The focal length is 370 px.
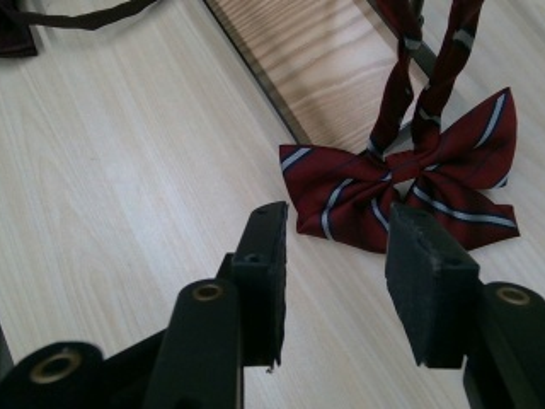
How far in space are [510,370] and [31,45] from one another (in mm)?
349

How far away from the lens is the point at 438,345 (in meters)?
0.074

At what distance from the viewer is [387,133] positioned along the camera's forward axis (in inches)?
7.55

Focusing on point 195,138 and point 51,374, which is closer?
point 51,374

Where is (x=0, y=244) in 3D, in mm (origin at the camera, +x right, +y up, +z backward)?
(-187, -28, -268)

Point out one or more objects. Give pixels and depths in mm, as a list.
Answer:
- striped bow (404, 193): 211 mm

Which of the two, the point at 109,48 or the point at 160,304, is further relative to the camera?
the point at 109,48

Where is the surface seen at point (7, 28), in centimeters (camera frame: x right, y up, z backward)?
(-19.7, 13.2, -29.0)

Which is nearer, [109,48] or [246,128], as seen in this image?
[246,128]

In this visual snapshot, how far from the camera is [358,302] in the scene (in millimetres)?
222

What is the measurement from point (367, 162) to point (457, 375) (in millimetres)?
135

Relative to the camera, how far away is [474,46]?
241mm

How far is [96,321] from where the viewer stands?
0.246 meters

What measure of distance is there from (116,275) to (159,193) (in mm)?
60

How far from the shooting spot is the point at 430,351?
0.075 metres

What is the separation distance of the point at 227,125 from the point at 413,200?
13.3 centimetres

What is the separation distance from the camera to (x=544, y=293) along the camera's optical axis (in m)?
0.206

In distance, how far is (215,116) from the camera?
0.855ft
